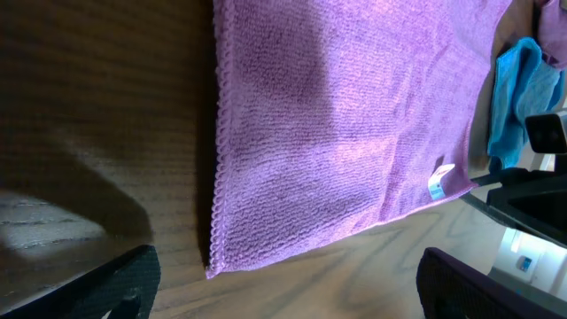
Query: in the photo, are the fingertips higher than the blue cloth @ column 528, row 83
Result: no
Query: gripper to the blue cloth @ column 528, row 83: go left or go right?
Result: right
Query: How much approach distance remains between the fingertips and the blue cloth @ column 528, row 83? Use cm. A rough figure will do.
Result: around 30 cm
